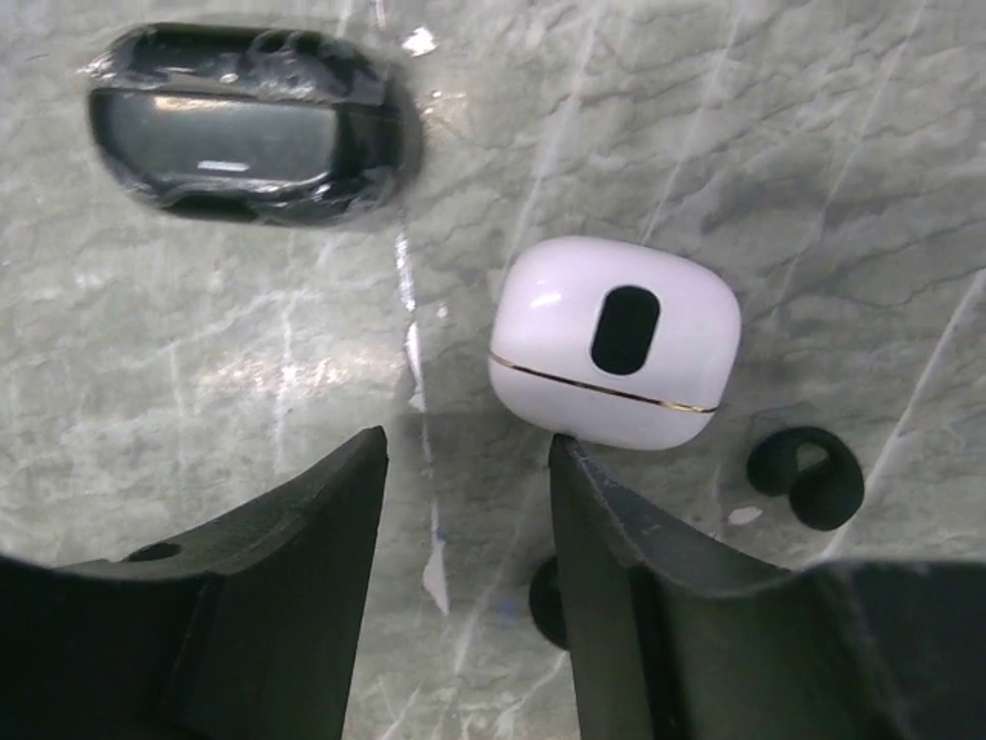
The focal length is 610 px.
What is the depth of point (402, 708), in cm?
19.0
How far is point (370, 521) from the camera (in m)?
0.136
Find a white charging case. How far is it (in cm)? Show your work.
Location: (613, 346)
Edges: (497, 314), (730, 372)
Apparent size = sqrt((730 - 497)**2 + (372 - 314)**2) = 240 px
True size ~ 5.2 cm
Depth = focal length * true size / apparent size = 610 * 5.2 / 240 = 13.2 cm
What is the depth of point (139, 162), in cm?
12.4
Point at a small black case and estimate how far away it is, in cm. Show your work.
Location: (241, 124)
Edges: (90, 117), (420, 134)
Apparent size = sqrt((420 - 90)**2 + (134 - 117)**2) = 330 px
True size ~ 6.8 cm
Depth = focal length * true size / apparent size = 610 * 6.8 / 330 = 12.6 cm
